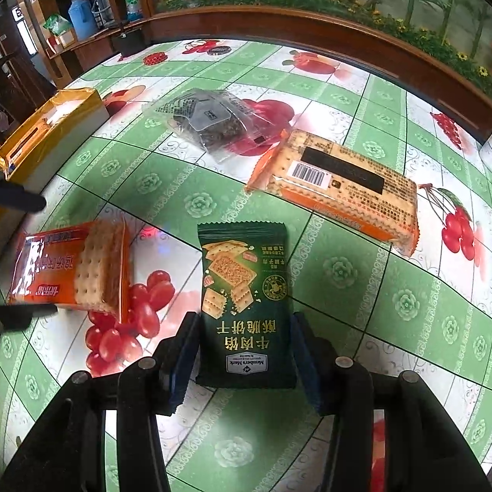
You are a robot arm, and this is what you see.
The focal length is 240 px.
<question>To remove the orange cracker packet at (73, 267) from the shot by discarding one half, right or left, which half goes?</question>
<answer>left</answer>
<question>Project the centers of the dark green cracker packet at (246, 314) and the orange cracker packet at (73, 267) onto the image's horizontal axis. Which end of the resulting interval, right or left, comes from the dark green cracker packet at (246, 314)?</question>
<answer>right</answer>
